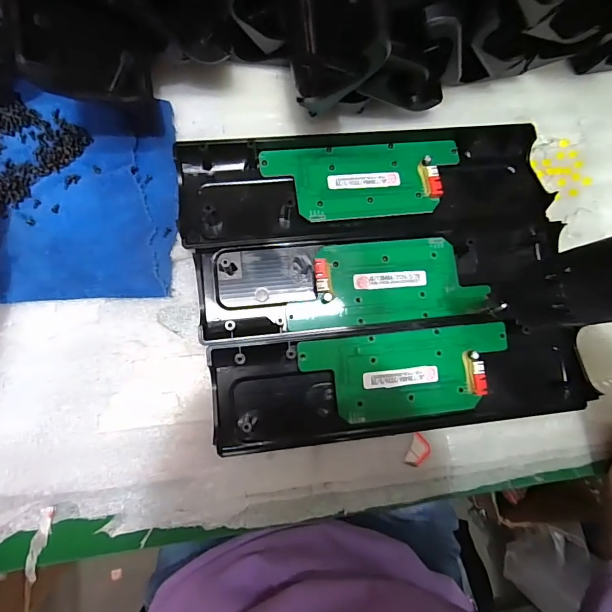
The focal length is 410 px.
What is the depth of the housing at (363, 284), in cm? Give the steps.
Opposite edges: (200, 314), (491, 286)
Real size: about 18.9 cm
Apparent size = sqrt((491 - 200)^2 + (314 - 286)^2) = 292 px
Distance = focal length * real size / apparent size = 410 * 18.9 / 292 = 26.5 cm
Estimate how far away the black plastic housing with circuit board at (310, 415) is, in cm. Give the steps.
Opposite edges: (213, 403), (581, 363)
Real size: about 24.0 cm
Apparent size = sqrt((581 - 213)^2 + (403 - 363)^2) = 370 px
Distance = focal length * real size / apparent size = 410 * 24.0 / 370 = 26.6 cm
